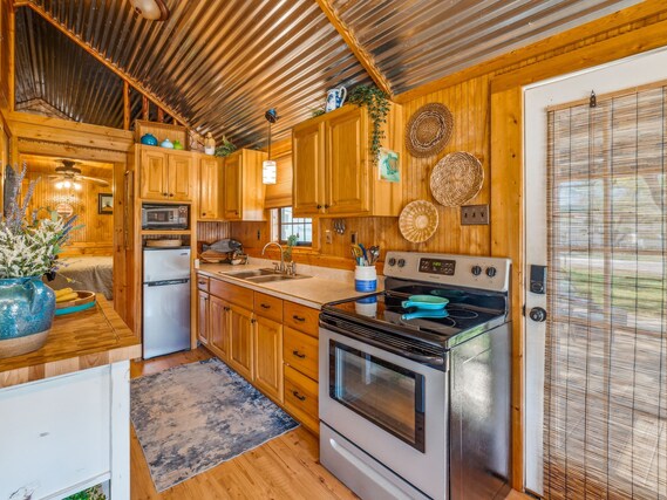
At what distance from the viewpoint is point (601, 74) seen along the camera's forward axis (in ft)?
5.22

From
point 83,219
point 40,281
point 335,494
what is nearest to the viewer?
point 40,281

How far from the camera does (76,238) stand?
281 inches

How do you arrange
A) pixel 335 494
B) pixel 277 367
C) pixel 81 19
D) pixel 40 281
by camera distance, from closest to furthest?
1. pixel 40 281
2. pixel 335 494
3. pixel 277 367
4. pixel 81 19

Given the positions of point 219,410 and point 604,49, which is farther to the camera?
point 219,410

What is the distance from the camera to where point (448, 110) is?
7.07 ft

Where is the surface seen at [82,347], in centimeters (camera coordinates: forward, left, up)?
(110, 85, -33)

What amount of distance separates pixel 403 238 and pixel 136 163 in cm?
301

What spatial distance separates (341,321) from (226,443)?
1189 millimetres

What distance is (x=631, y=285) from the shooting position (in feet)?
5.03

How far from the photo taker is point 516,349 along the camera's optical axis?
73.2 inches

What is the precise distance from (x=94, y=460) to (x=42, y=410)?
0.81 feet

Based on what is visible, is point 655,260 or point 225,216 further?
point 225,216

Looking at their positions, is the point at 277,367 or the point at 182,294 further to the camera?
the point at 182,294

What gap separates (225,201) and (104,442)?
3.28 metres

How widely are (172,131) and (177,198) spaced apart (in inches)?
38.7

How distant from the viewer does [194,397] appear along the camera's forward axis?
2.71 metres

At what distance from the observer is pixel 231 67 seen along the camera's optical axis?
3128 mm

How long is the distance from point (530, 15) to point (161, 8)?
90.1 inches

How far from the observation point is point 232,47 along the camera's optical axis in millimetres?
2919

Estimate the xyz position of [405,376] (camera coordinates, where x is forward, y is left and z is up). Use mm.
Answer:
(1535, -319, -571)

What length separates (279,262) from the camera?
3689mm

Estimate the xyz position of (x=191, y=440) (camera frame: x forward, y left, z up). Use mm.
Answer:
(2167, 935, -1252)
